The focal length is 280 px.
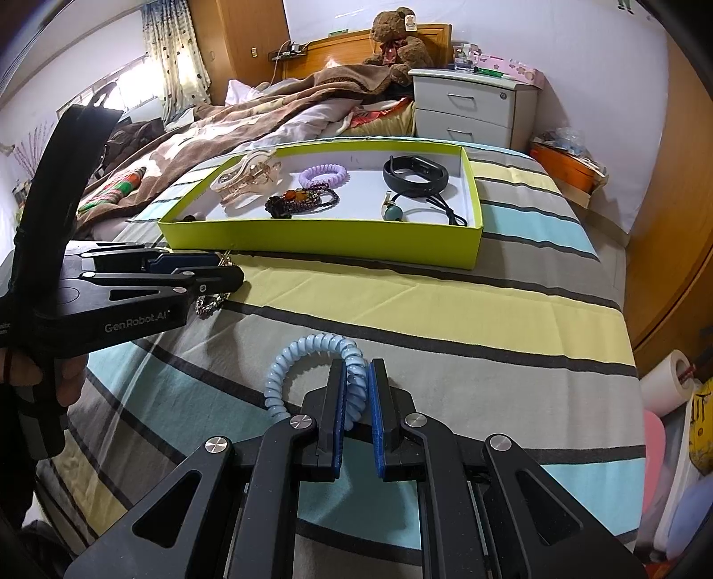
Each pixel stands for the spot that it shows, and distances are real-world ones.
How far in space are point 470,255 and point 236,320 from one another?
0.493ft

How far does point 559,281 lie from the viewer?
5.84 inches

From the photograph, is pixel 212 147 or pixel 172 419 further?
pixel 212 147

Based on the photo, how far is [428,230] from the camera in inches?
5.89

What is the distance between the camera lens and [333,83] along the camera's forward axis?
2.693 feet

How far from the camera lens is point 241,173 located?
232 millimetres

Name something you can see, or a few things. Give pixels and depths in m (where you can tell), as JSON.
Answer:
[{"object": "green-walled tray", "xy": [321, 242], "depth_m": 0.177}, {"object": "light blue coil tie", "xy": [312, 356]}]

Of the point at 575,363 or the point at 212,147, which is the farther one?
the point at 212,147

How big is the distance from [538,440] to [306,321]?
13.9cm

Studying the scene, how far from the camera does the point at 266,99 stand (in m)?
1.053

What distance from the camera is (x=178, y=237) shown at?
21.0 cm

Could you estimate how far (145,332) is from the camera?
3.69 inches

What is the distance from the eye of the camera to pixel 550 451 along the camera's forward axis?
89mm

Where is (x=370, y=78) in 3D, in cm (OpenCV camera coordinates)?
(6.8, -92.2, 86.8)

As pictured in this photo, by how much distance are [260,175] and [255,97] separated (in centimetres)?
161.7

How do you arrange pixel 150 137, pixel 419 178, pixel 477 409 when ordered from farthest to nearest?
pixel 150 137 → pixel 419 178 → pixel 477 409

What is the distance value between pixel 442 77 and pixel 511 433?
3.344 ft

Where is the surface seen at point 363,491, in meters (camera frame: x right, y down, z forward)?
(0.004, 0.080, 0.094)
